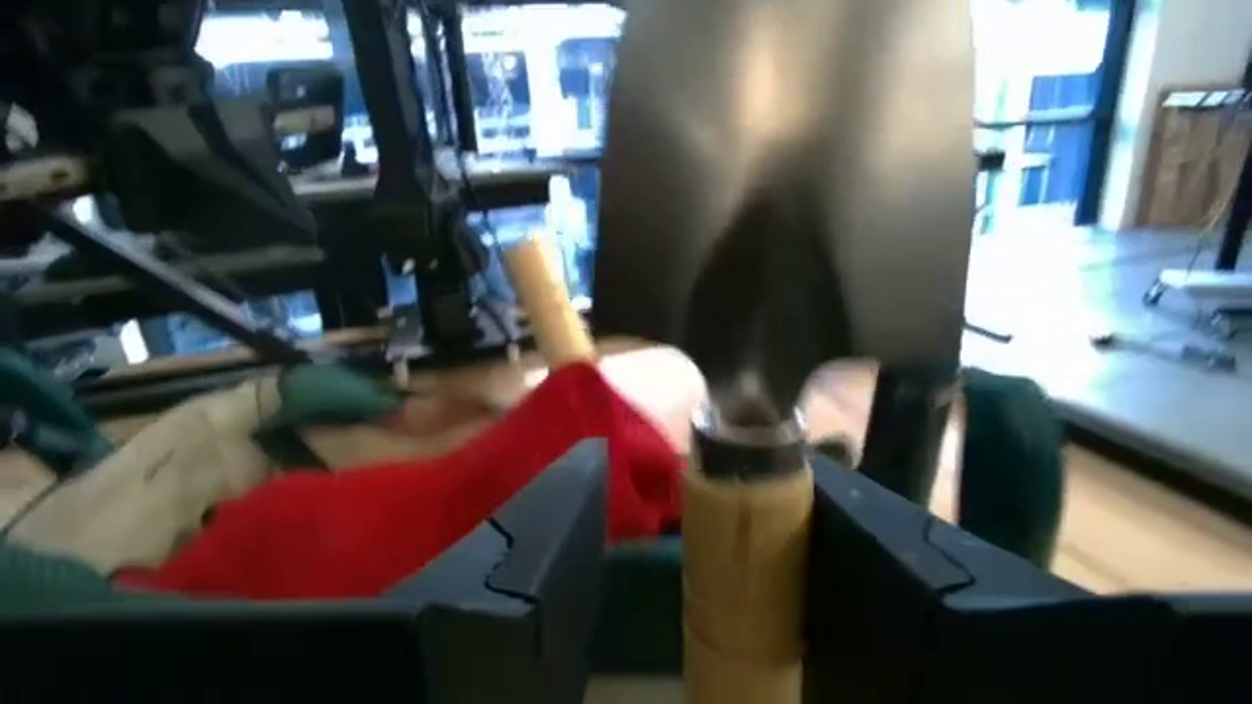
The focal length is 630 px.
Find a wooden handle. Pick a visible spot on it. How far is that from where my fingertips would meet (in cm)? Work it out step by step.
Where the fingertips would meet: pixel (699, 457), depth ≈ 10.9 cm
Wooden handle: pixel (746, 517), depth ≈ 7.6 cm
Forward = object depth - fingertip depth = 7.6 - 10.9 = -3.3 cm
Right of the fingertips ≈ 0.2 cm
Down from the fingertips ≈ 0.2 cm
Total distance = sqrt(forward^2 + right^2 + down^2) = sqrt((-3.3)^2 + 0.2^2 + 0.2^2) = 3.3 cm
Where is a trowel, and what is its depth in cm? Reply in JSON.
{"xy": [789, 186], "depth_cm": 7.1}
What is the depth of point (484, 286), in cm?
63.5
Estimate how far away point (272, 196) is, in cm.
28.4
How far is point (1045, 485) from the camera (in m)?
0.107
